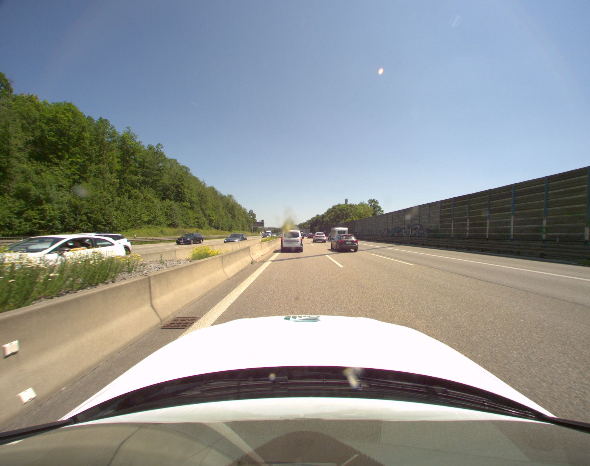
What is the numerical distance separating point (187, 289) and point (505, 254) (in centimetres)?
1892

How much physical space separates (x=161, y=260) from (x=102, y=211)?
32.7 meters

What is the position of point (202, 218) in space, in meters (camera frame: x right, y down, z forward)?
(-29.32, -3.95, 66.97)

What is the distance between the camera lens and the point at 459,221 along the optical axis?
826 inches

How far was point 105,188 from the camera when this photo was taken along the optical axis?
33.0 m

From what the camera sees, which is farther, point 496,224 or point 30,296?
point 496,224

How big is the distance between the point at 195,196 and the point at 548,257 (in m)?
70.0

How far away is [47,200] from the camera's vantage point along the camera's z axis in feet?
85.0

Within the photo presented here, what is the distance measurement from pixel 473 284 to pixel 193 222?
211 feet

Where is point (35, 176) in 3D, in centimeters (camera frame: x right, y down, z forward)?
(-3080, -642, 2576)

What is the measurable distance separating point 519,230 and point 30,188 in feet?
151

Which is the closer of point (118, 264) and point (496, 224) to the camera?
point (118, 264)

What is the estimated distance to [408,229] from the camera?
30.7 metres

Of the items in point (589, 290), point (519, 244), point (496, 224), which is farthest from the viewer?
point (496, 224)

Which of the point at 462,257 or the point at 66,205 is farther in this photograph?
the point at 66,205

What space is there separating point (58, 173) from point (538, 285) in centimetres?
4539

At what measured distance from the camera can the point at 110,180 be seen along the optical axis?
1398 inches

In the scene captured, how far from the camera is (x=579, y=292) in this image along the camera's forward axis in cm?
544

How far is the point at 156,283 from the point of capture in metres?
3.89

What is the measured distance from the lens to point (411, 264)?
34.3 ft

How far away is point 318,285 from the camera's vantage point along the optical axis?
6.35 meters

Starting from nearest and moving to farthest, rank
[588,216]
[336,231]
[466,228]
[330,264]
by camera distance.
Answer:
[330,264] → [588,216] → [466,228] → [336,231]

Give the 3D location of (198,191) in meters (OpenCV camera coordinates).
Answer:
(-33.83, -13.30, 74.25)
